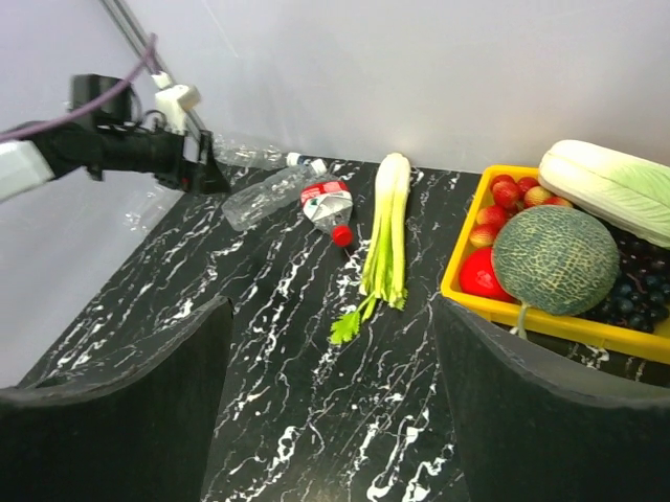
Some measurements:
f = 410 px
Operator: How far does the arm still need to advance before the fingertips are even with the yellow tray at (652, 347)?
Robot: Close to 11.3 centimeters.
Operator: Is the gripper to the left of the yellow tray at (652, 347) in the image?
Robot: yep
